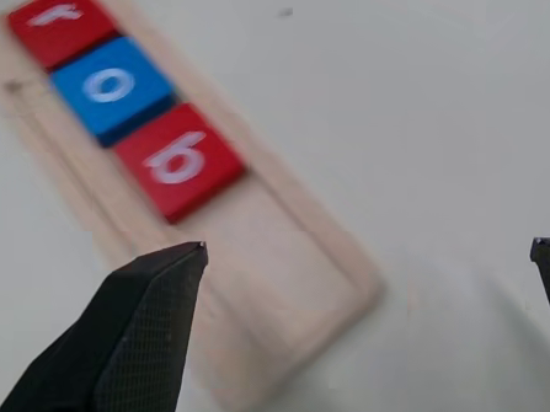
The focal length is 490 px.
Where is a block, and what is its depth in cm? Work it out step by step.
Position in the image: (113, 87)
Opposite edges: (77, 112), (153, 64)
Span in the image = √((153 - 77)² + (112 - 64)²) = 90 px
Physical span ≈ 3.0 cm
Depth = focal length × physical span / span in the image = 490 × 3.0 / 90 = 16.3 cm
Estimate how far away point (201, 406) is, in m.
0.136
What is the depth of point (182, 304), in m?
0.089
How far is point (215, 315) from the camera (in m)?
0.144
